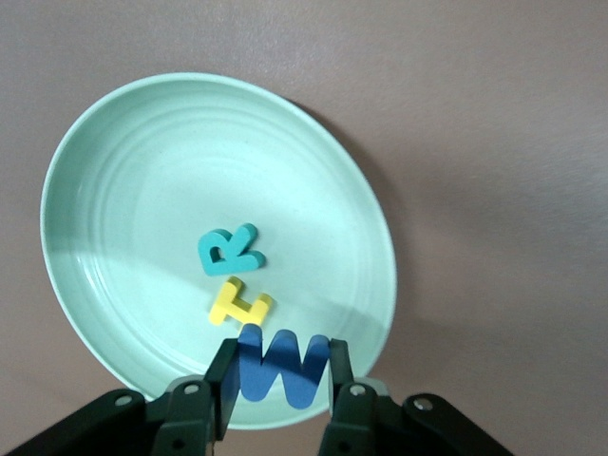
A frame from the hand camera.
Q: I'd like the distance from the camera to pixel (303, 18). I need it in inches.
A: 6.7
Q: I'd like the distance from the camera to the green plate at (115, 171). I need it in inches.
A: 8.0
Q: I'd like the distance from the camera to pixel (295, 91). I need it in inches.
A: 7.1
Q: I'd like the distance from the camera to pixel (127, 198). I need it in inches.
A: 8.3
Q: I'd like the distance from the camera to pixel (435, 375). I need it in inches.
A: 8.3
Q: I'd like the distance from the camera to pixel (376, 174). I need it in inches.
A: 7.2
